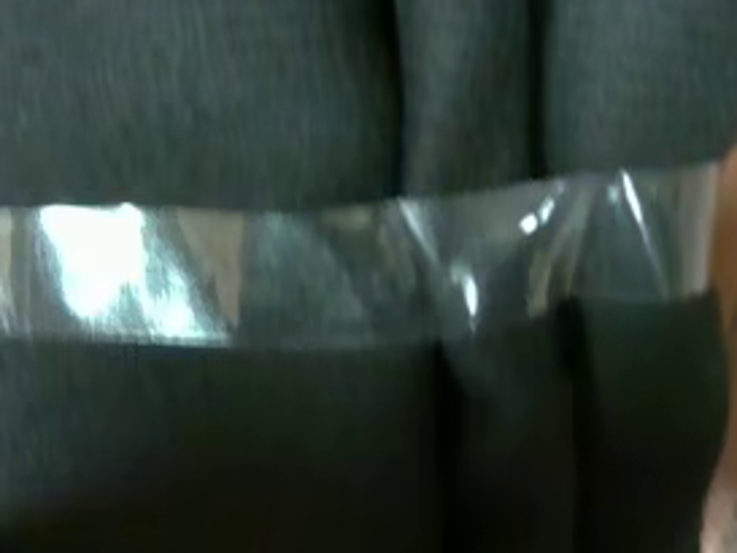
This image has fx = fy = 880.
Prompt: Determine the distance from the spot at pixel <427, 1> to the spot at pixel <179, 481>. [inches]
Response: 2.2 inches

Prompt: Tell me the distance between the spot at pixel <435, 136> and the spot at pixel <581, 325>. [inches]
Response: 1.0 inches

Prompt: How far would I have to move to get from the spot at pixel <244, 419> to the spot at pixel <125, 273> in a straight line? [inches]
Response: 0.8 inches

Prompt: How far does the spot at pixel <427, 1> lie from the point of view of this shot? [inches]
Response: 3.2 inches

